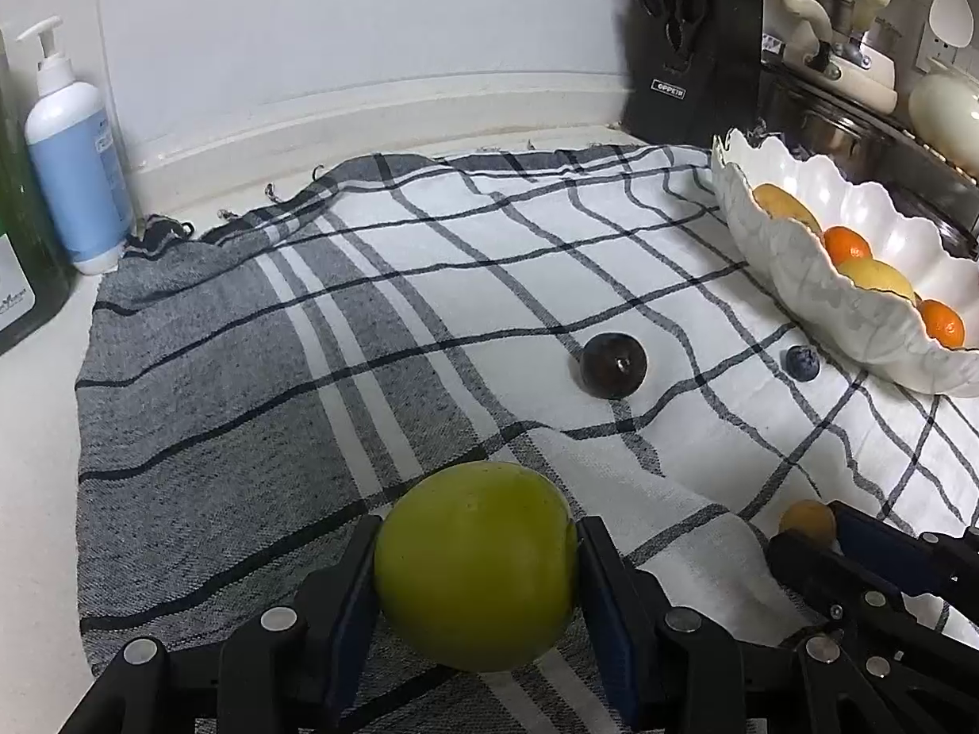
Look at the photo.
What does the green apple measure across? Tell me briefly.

My estimate is 1.6 in.

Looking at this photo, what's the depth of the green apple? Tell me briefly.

3.4 in or so.

